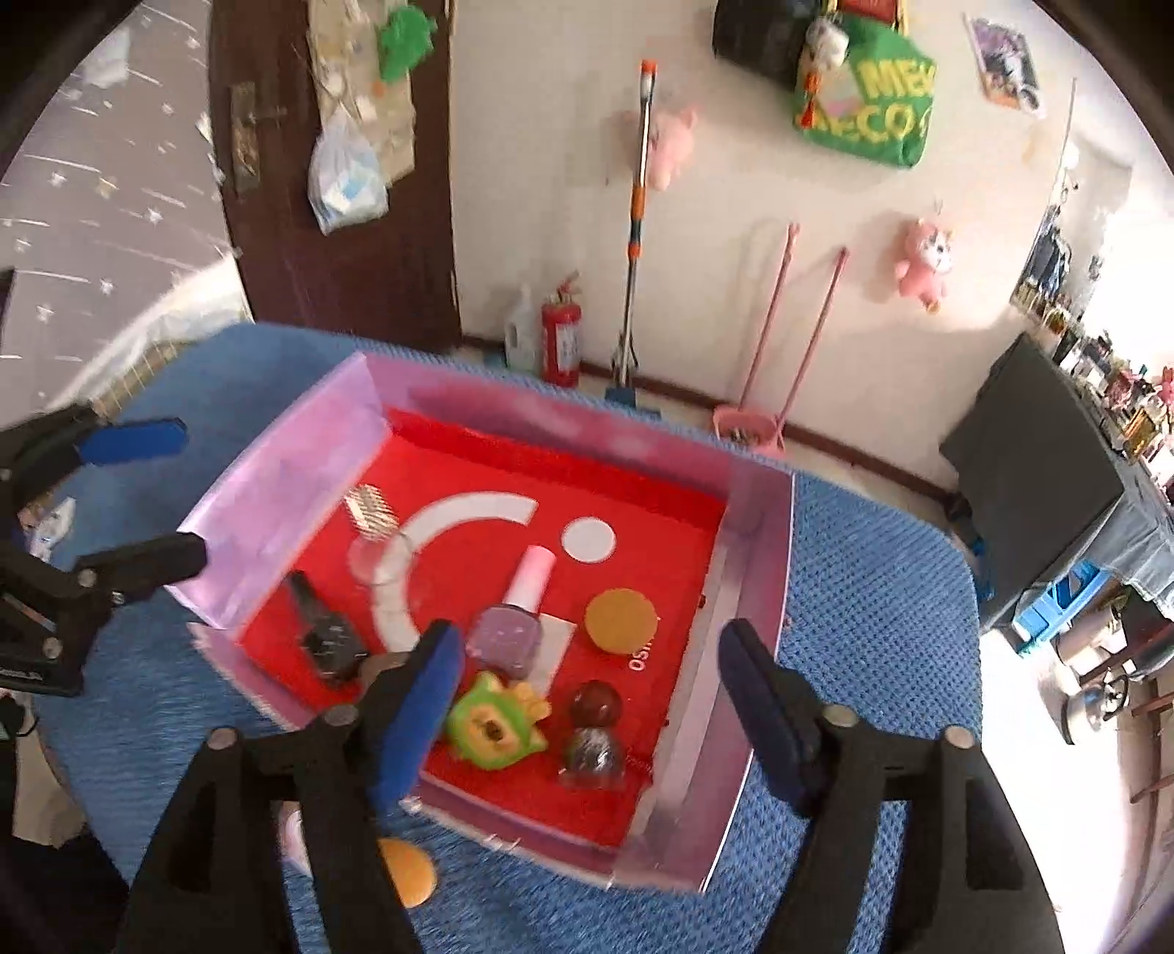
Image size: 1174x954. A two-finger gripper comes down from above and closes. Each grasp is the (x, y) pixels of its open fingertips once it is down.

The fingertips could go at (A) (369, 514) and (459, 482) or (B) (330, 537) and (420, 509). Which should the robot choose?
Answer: B

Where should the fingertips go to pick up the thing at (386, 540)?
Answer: [[365, 608], [389, 492]]

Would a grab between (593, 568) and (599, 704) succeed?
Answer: No

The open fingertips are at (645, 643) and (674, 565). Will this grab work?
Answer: No

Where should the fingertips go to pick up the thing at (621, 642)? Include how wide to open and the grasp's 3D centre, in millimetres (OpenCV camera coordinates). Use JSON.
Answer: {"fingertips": [[566, 614], [667, 647]], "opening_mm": 60, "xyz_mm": [16, 69, 247]}

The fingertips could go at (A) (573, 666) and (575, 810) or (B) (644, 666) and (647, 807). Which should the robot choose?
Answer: A

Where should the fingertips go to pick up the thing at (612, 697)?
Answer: [[561, 801], [630, 690]]

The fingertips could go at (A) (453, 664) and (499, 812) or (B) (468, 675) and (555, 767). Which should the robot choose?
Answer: B

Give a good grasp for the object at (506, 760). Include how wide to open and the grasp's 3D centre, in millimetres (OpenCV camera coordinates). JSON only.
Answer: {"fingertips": [[440, 743], [564, 723]], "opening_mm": 65, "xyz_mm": [-43, 113, 203]}

